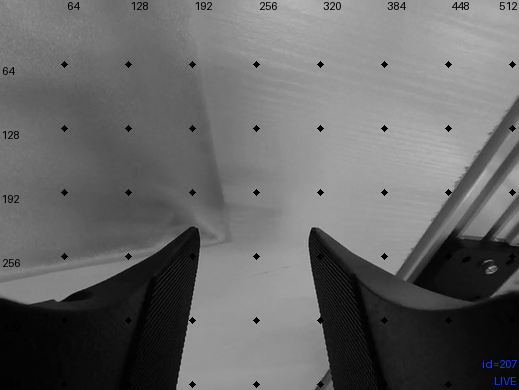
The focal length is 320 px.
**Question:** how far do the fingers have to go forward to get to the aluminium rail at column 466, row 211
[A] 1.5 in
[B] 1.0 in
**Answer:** A

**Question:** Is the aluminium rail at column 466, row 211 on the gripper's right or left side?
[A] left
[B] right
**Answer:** B

